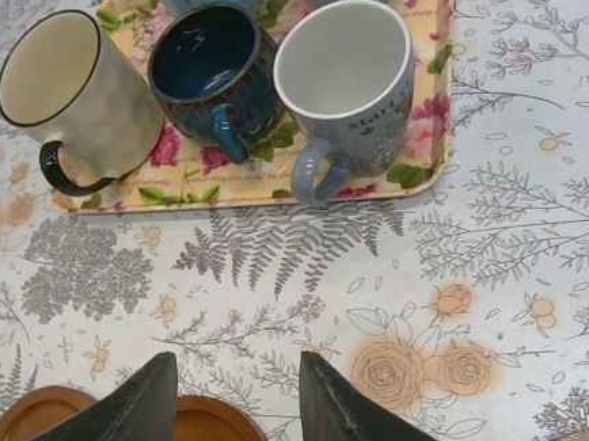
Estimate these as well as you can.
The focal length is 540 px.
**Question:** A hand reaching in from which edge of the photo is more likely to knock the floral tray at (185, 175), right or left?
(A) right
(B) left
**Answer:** B

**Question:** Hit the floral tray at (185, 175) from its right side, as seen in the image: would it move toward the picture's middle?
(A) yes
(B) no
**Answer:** B

